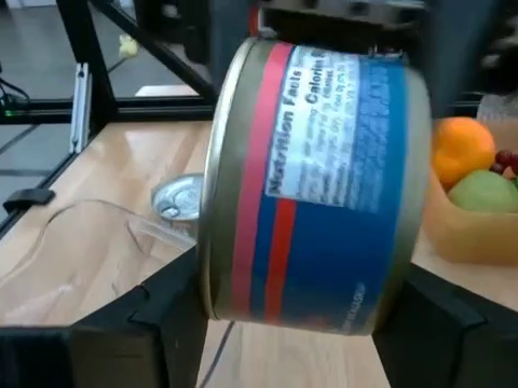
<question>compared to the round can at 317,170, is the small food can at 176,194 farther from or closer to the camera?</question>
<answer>farther</answer>
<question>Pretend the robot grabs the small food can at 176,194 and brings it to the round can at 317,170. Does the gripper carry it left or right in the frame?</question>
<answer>right</answer>
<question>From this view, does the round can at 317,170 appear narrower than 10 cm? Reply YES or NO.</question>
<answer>YES</answer>
